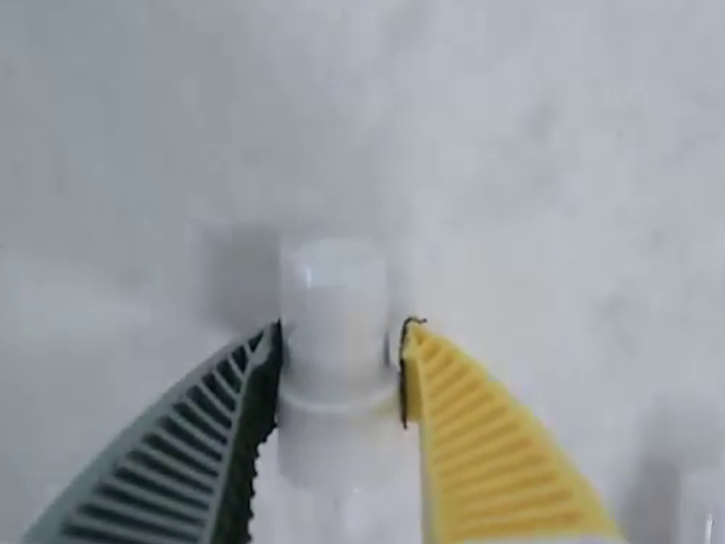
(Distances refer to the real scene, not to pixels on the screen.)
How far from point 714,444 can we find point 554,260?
0.056 m

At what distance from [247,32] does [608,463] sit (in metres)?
0.115

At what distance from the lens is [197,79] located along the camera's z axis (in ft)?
0.384

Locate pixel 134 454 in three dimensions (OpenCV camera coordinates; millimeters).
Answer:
(-32, 26, 94)

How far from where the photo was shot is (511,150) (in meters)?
0.121

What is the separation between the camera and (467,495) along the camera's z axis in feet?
0.295

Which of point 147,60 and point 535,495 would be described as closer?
point 535,495

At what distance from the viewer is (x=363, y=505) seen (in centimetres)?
14.8

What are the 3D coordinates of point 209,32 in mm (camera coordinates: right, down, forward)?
(-27, -42, 114)

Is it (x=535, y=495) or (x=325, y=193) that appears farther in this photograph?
(x=325, y=193)

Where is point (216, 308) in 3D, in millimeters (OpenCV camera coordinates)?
(-30, 7, 132)

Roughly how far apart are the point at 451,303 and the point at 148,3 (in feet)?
0.260

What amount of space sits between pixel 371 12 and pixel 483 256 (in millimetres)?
50

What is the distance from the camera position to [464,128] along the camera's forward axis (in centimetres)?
12.0

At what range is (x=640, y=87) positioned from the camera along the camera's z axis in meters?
0.117

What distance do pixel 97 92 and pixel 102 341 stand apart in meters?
0.051

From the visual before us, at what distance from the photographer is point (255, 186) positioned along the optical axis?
0.124m

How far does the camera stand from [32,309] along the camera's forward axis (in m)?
0.133

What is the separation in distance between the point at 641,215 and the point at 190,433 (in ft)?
0.296

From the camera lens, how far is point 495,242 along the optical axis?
0.127 metres
